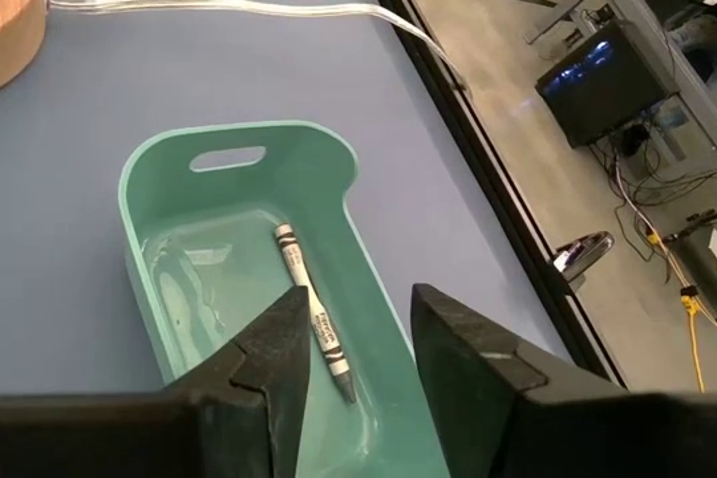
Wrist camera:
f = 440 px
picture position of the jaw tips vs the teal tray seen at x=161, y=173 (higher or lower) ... Lower.
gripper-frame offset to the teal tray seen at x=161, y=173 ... 6.9cm left / 2.1cm up / 6.4cm forward.
